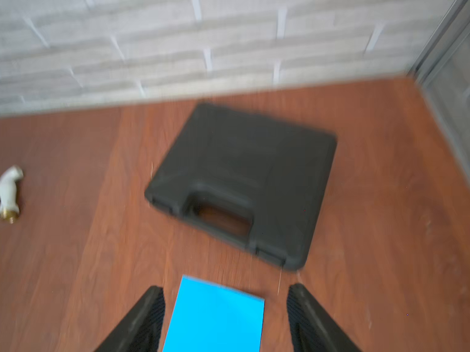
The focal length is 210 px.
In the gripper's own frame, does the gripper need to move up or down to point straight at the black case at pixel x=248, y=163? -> Down
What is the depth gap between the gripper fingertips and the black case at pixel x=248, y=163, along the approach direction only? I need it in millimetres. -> Roughly 206mm
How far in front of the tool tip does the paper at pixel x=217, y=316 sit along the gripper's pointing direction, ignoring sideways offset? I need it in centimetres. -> Roughly 10.6cm
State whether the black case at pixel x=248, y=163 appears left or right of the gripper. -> Right
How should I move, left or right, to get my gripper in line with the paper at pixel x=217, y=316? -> Left
